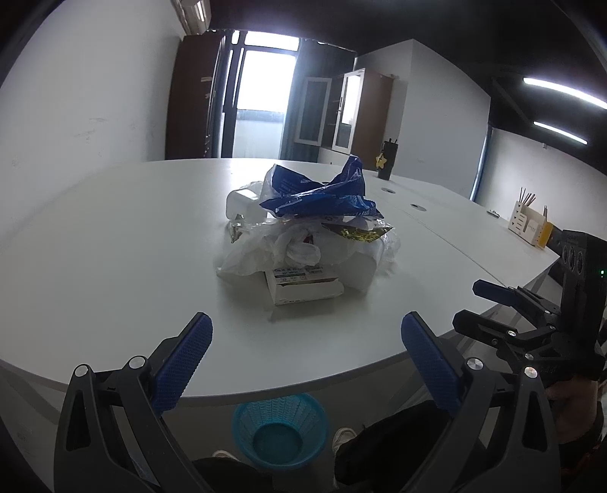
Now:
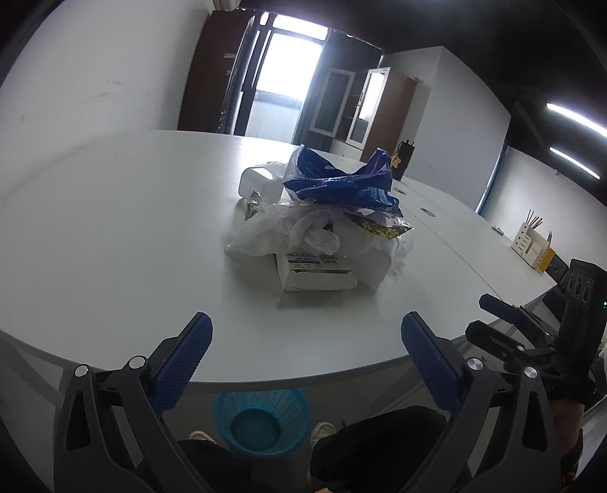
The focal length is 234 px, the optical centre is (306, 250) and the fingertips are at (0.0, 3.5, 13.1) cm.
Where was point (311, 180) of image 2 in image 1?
[286, 197]
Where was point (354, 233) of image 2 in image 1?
[334, 241]
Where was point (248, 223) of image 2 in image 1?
[235, 245]
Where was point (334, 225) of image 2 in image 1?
[314, 236]
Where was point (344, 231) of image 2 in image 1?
[324, 241]
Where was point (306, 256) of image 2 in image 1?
[292, 270]
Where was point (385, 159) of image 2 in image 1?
[356, 164]
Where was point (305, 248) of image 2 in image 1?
[289, 262]
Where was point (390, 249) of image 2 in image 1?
[374, 251]
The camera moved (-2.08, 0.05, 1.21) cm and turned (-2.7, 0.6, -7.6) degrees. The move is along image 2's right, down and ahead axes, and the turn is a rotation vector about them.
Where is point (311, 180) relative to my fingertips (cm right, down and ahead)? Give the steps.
In image 1: (286, 197)
Lens distortion: small
Corrected for the turn = (286, 197) rotated by (2.7, -0.6, 7.6) degrees = (291, 183)
Shift in x = 291 - 311 = -20 px
Pixels from centre = 291 - 306 = -15 px
Depth = (focal length * move right - pixels from centre * move ahead) / shift = (234 * (-2.08) - (-15) * 1.21) / (-20) = (-486.72 - (-18.15)) / (-20) = -468.57 / (-20) = 23.4 cm
Right of the camera ≈ 0.6 cm
Down from the camera ≈ -7.2 cm
From the fingertips = (right, down, depth) - fingertips = (0.6, -7.2, 23.4) - (0.0, 3.5, 13.1) = (0.6, -10.7, 10.3) cm
Between the fingers? no
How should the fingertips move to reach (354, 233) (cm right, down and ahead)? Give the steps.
In image 1: (334, 241)
Lens distortion: small
Corrected for the turn = (334, 241) rotated by (2.7, -0.6, 7.6) degrees = (333, 234)
Shift in x = 333 - 354 = -21 px
Pixels from centre = 333 - 306 = 27 px
Depth = (focal length * move right - pixels from centre * move ahead) / shift = (234 * (-2.08) - 27 * 1.21) / (-21) = (-486.72 - 32.67) / (-21) = -519.39 / (-21) = 24.7 cm
Right of the camera = (x - centre x) * depth / focal length = (354 - 306) * 24.7 / 234 = 5.1 cm
Down from the camera = (y - centre y) * depth / focal length = (233 - 250) * 24.7 / 234 = -1.8 cm
From the fingertips = (right, down, depth) - fingertips = (5.1, -1.8, 24.7) - (0.0, 3.5, 13.1) = (5.1, -5.3, 11.6) cm
Between the fingers? no
